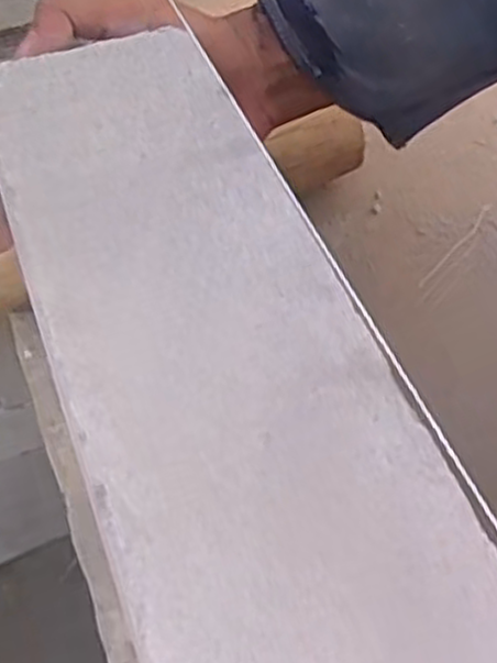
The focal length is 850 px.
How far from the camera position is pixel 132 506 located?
0.824ft

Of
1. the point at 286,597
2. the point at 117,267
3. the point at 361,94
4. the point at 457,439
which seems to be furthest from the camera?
the point at 457,439

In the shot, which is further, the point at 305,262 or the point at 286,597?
the point at 305,262

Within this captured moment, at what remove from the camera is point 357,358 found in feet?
0.912

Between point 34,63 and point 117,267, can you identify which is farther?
point 34,63

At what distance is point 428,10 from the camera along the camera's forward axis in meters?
0.397

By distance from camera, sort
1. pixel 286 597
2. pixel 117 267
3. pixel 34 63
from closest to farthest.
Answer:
pixel 286 597, pixel 117 267, pixel 34 63

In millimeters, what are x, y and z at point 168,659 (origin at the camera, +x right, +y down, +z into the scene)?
(-20, 81, 230)

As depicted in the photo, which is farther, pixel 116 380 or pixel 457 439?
pixel 457 439

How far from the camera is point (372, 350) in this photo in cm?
27.9

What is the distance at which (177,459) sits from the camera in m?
0.259

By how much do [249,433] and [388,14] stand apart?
0.239 m

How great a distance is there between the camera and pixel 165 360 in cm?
27.8

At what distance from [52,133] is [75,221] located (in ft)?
0.153

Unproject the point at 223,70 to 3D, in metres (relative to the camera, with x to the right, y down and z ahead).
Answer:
(-0.012, -0.125, 0.394)

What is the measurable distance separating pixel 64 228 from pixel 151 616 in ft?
0.446

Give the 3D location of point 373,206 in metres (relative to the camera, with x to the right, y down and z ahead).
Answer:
(0.086, -0.086, 0.573)

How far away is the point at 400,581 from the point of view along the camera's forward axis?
242 millimetres

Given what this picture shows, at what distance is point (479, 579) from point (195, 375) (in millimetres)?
101

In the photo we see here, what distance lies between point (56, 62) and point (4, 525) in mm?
2089

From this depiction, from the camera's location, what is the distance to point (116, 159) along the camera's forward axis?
32.3 centimetres

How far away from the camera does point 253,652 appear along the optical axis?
0.232m

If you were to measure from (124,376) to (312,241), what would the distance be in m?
0.083
